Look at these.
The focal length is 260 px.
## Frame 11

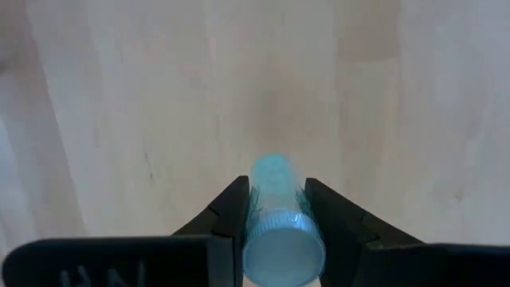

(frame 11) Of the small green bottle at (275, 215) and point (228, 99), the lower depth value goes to the small green bottle at (275, 215).
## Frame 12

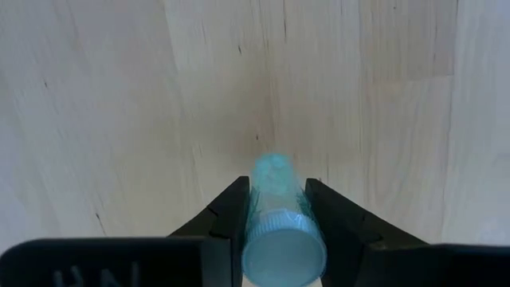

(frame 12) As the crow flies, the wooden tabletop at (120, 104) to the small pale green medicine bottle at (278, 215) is 111 mm.
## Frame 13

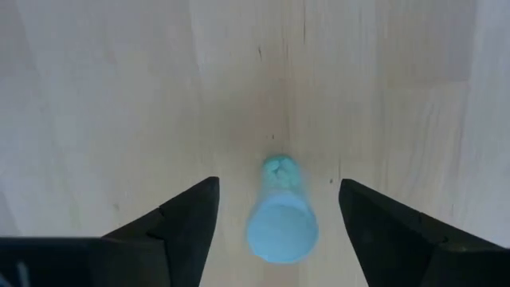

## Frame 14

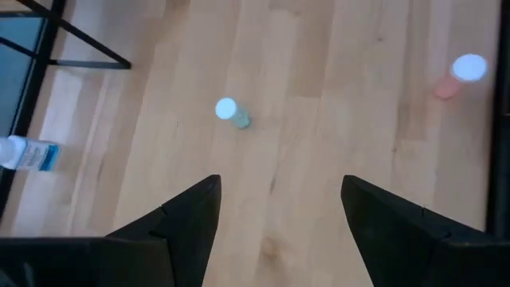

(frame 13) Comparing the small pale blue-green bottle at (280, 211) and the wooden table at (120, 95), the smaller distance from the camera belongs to the small pale blue-green bottle.
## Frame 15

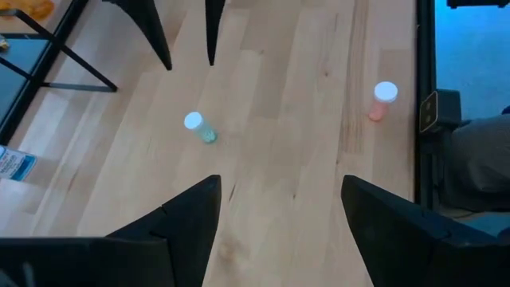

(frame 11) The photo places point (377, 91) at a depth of 194 mm.
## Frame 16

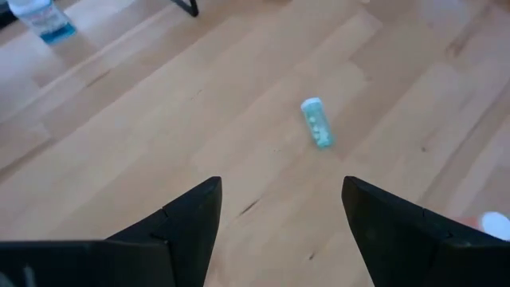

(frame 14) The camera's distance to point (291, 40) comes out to 369 mm.
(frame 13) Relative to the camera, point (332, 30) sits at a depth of 128 mm.
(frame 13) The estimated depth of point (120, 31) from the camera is 134 mm.
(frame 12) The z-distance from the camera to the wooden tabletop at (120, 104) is 137 mm.
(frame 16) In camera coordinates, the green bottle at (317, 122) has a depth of 341 mm.
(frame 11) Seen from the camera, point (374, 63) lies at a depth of 190 mm.
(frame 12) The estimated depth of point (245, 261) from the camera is 71 mm.
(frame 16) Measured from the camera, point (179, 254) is 66 mm away.
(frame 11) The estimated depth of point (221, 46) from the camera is 195 mm.
